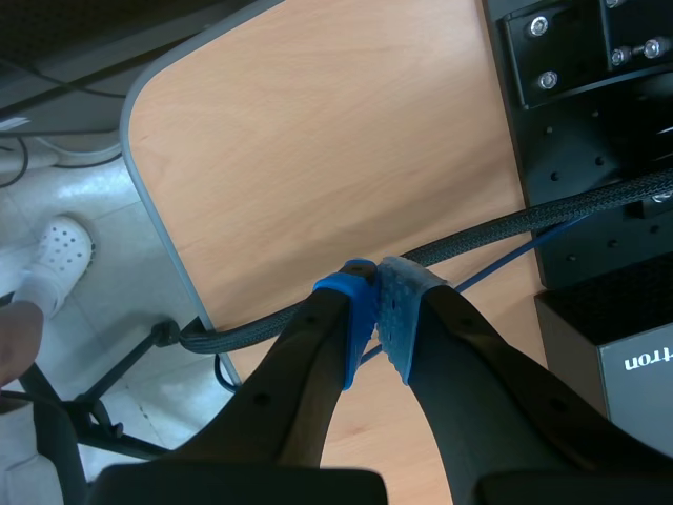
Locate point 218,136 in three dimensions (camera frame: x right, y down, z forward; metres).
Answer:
(-0.077, -0.079, 0.263)

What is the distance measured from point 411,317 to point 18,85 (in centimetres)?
52.9

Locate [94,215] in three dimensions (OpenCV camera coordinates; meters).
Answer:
(-0.600, -0.111, 1.003)

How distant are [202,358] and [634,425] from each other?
1.064 m

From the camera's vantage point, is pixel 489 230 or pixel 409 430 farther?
pixel 409 430

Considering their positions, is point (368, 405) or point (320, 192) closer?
point (320, 192)

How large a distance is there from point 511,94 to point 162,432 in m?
1.300

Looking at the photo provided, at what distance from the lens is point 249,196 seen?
276 millimetres

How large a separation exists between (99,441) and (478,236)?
108.6 centimetres

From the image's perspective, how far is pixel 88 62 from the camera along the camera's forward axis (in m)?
0.430

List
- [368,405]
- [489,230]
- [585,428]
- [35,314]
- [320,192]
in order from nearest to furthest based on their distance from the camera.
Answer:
[585,428] < [489,230] < [320,192] < [368,405] < [35,314]

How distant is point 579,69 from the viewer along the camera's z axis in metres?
0.244

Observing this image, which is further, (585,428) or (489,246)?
(489,246)

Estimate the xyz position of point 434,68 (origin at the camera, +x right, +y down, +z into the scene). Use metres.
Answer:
(0.059, -0.119, 0.256)

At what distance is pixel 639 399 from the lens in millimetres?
244

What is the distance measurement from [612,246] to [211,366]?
106.4cm

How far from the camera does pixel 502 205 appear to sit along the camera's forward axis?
11.21 inches

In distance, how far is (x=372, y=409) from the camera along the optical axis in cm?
33.6

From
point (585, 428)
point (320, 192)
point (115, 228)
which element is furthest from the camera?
point (115, 228)

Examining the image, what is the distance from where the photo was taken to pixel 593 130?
265mm

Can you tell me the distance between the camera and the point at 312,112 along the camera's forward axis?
261mm

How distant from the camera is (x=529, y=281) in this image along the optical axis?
0.304 m

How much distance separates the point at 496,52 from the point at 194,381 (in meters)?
1.143
